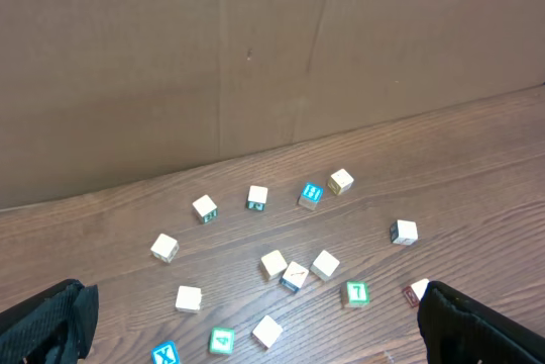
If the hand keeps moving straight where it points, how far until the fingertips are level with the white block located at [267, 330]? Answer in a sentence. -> The along-axis distance from the fingertips to the white block located at [267, 330] works out to 24.3 cm.
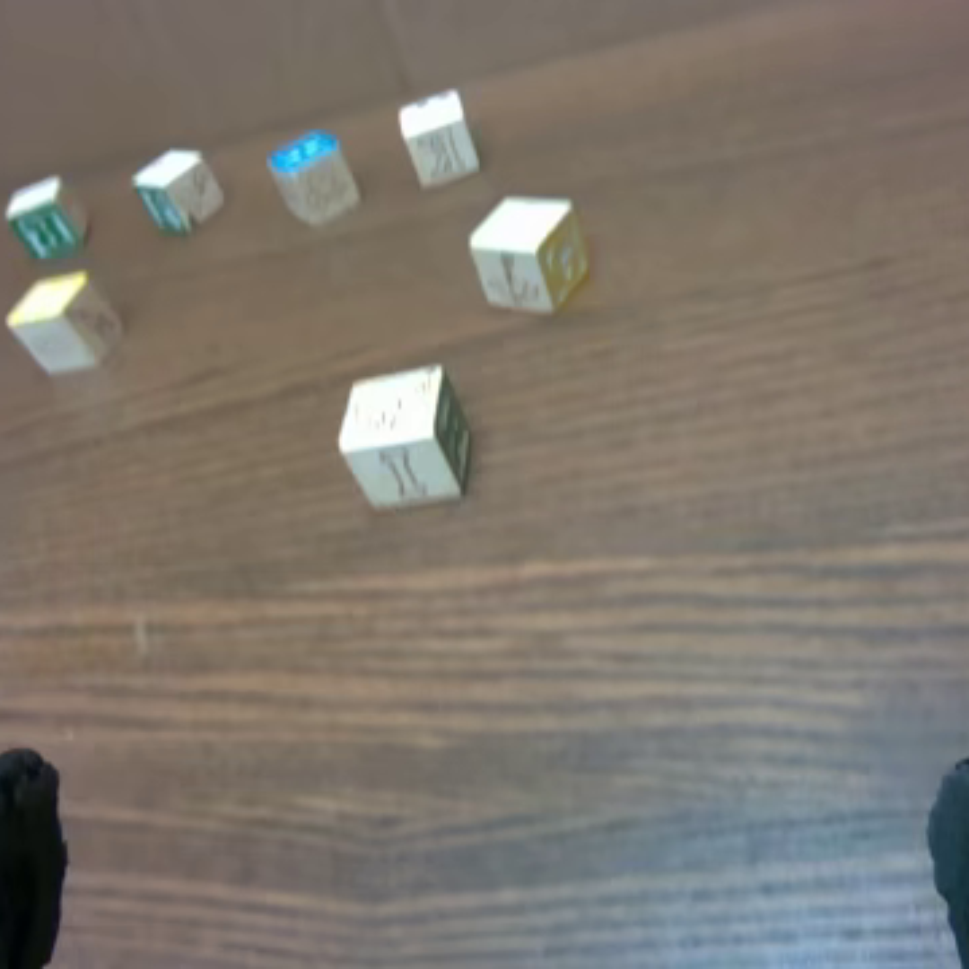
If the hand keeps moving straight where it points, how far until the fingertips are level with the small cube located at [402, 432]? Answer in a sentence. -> The along-axis distance from the fingertips to the small cube located at [402, 432] works out to 16.8 cm.
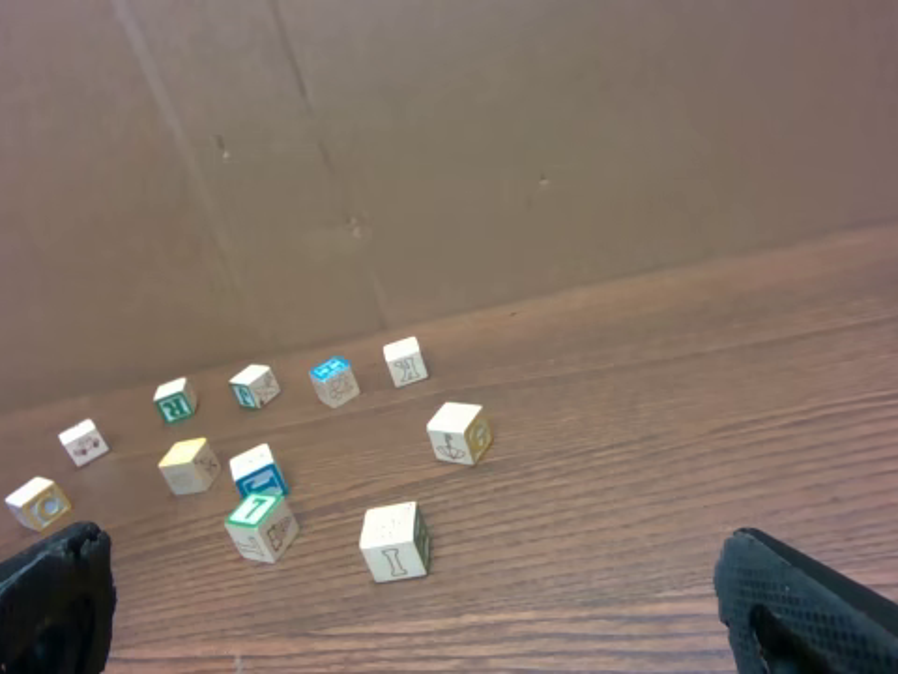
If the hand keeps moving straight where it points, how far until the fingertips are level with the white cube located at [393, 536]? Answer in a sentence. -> The along-axis distance from the fingertips to the white cube located at [393, 536] works out to 18.2 cm.
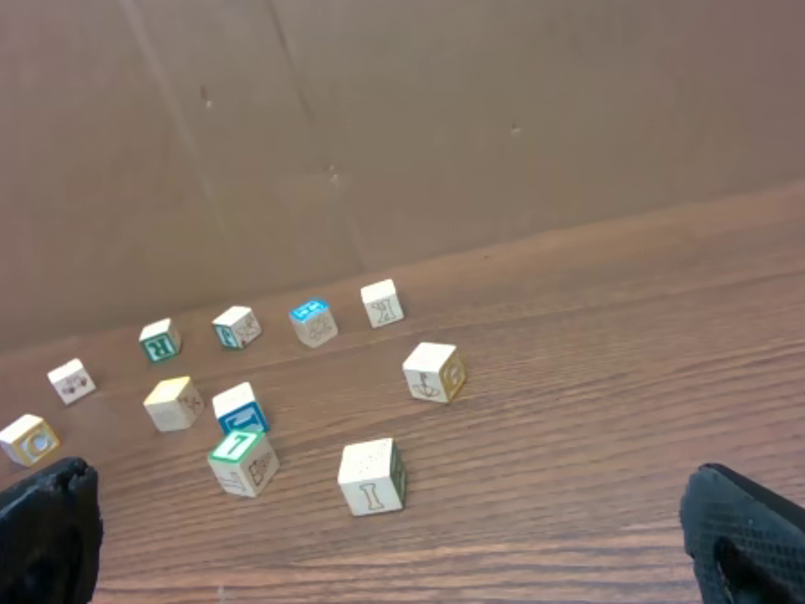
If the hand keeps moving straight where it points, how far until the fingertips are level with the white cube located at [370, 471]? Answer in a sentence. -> The along-axis distance from the fingertips to the white cube located at [370, 471] works out to 18.2 cm.
